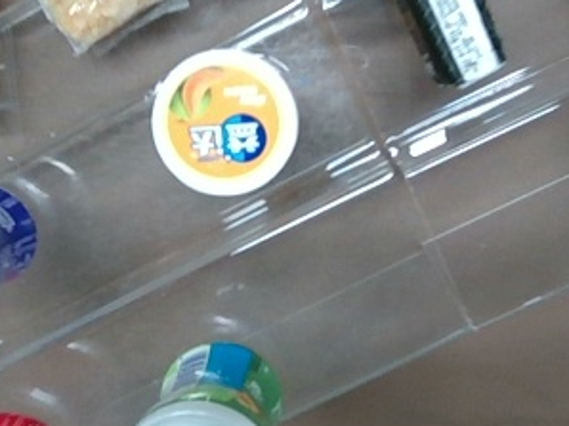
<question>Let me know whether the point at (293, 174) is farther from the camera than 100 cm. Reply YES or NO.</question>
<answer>NO</answer>
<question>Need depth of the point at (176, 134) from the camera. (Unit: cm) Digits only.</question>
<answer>27.9</answer>
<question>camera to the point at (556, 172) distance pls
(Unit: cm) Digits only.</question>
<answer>44.1</answer>
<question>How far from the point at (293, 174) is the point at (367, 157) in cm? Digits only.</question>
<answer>4.6</answer>
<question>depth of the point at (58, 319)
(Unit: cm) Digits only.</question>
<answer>47.3</answer>
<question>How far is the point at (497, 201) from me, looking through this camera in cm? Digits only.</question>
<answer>44.6</answer>
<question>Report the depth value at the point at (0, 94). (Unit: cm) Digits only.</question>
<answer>45.0</answer>
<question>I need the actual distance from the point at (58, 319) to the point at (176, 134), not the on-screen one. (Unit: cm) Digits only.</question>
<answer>24.1</answer>
